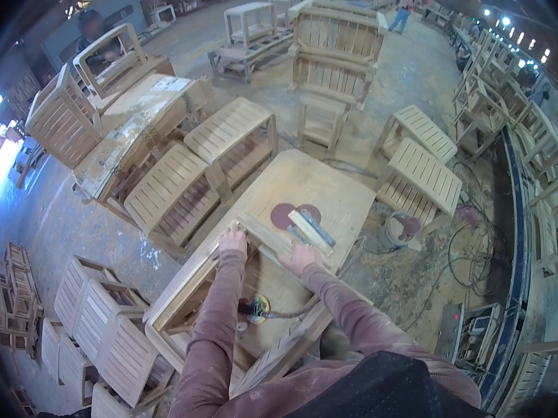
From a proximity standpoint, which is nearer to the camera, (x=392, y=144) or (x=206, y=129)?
(x=206, y=129)

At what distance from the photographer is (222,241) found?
51.8 cm

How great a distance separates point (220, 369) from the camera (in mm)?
253

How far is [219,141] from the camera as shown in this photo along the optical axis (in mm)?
1123

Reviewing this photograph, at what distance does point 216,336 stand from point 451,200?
130.5 centimetres

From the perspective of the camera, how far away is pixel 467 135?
5.000 feet

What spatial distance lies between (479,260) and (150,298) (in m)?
2.587

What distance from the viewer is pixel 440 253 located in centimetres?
123.8

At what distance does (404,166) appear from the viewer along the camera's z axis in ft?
3.317

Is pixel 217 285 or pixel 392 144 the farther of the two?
pixel 392 144

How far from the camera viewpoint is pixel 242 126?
3.816 ft

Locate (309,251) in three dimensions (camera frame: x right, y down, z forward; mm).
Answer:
(78, 108, 537)

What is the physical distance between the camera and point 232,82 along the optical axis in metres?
2.020

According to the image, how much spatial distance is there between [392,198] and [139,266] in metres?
1.868

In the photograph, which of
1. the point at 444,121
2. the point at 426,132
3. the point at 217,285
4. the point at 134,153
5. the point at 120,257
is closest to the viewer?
the point at 217,285

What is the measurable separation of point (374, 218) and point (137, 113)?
1.696 meters

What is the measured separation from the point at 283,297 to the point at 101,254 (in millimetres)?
1604

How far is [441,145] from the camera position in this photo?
1093 millimetres

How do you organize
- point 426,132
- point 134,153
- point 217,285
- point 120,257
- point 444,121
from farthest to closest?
point 444,121 → point 120,257 → point 426,132 → point 134,153 → point 217,285

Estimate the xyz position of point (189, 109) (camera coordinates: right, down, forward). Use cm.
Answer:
(-54.9, -60.5, 112.8)

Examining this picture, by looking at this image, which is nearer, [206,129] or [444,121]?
[206,129]

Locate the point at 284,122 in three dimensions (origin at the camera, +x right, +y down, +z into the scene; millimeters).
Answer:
(43, -741, 1746)

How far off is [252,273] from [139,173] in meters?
1.513
